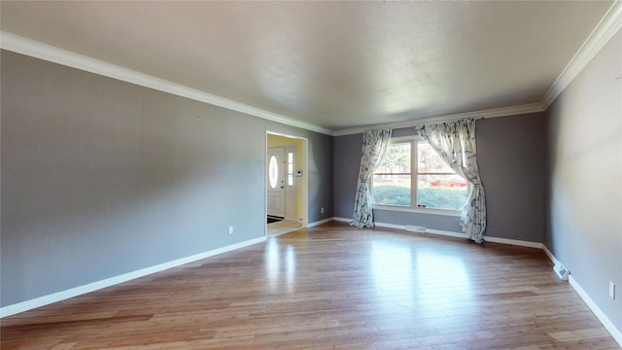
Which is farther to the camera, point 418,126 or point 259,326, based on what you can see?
point 418,126

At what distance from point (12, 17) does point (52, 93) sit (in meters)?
0.71

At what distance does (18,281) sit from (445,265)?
475cm

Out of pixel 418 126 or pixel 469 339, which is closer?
pixel 469 339

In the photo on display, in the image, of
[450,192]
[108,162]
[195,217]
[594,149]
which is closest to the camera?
[594,149]

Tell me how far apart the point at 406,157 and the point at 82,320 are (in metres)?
5.72

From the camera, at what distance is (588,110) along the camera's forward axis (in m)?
2.41

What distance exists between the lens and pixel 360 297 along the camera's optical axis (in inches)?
100

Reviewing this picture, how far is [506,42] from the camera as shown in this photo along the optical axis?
7.22 ft

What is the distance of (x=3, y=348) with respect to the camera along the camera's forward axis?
1793mm

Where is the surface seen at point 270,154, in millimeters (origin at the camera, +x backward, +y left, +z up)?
(-7047, 1174, 608)

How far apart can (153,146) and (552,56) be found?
15.2 feet

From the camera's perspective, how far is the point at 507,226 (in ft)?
14.6

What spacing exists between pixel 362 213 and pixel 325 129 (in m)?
2.33

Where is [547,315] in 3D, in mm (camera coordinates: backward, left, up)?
(-2234, -2185, -1296)

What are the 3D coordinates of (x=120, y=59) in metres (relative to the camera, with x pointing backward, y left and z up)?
(-2.60, 2.04, 1.24)

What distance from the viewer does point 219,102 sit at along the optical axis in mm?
3869

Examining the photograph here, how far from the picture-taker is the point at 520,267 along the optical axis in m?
3.34

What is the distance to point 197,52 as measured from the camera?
240 centimetres

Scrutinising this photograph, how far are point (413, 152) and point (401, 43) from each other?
143 inches

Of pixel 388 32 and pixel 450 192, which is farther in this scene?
pixel 450 192

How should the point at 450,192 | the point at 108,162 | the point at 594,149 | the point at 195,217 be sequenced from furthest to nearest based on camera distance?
the point at 450,192
the point at 195,217
the point at 108,162
the point at 594,149

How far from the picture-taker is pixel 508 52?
2371mm
